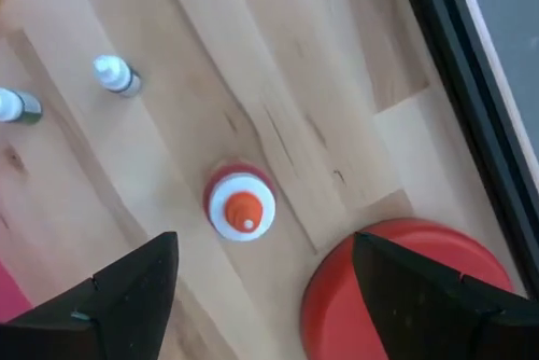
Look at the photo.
1. Which direction, left or right, aligns the end effector with the small bottle near (6, 106)?
left
2. Would a 20 centimetres advance of the TCP along its approach vector fall short of the small bottle near (6, 106)?
no
3. Up or down from the gripper's aim in the wrist cam: how far to the small bottle near (6, 106)? No need to be exact. Say it as you would aloud.
three centimetres up
